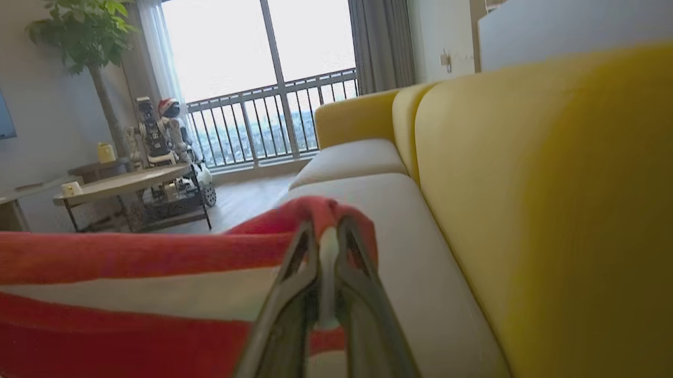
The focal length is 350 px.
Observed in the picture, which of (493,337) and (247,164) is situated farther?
(247,164)

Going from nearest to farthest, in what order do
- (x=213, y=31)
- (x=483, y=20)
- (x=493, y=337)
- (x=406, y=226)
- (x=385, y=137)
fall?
(x=493, y=337) < (x=406, y=226) < (x=483, y=20) < (x=385, y=137) < (x=213, y=31)

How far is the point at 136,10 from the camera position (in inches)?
140.60

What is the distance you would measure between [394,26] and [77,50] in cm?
283.6

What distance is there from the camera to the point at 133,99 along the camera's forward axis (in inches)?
143.50

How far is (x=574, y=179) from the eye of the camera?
0.36 metres

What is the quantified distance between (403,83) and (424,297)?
10.583 ft

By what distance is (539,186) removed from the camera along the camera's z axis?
1.335 ft

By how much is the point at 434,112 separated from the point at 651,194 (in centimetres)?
77.9

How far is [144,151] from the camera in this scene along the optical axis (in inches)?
106.51

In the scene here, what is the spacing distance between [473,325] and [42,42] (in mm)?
3747

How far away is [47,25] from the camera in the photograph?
2.71m

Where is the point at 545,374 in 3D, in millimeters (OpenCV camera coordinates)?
(255, 226, 418)

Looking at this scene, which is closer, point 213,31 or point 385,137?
point 385,137

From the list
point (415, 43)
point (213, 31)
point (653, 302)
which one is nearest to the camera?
point (653, 302)

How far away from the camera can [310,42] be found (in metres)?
3.68

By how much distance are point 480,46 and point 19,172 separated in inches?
123.01

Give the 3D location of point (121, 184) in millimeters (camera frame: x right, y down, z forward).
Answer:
(-1241, -29, 1933)

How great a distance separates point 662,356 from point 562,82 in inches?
12.07

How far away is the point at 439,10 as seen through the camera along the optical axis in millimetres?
2075

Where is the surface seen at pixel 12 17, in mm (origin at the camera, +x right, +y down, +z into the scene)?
(-2516, -1345, 2512)

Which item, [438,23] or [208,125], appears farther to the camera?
[208,125]

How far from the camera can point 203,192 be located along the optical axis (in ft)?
9.36
